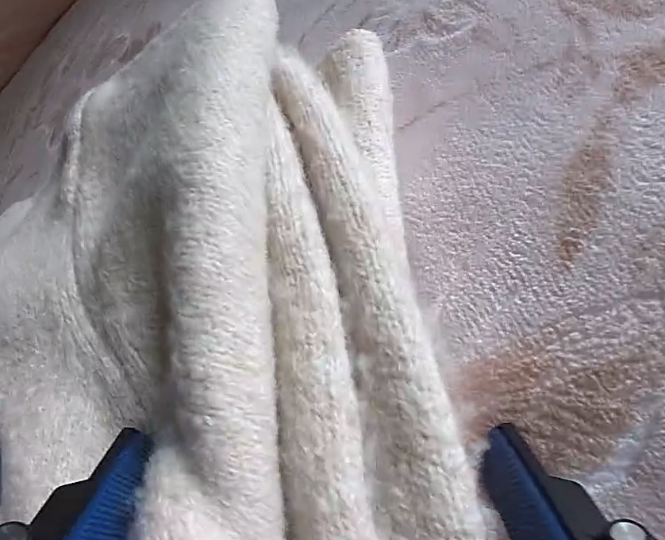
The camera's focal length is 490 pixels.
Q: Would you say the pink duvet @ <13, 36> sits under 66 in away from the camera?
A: Yes
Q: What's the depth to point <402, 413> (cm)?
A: 10.8 cm.
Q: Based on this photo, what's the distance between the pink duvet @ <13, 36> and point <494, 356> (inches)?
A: ~42.4 in
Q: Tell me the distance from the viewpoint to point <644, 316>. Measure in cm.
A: About 10.4 cm.
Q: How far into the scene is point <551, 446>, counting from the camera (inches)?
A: About 4.2 in.
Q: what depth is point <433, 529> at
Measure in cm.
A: Maybe 9.7 cm.
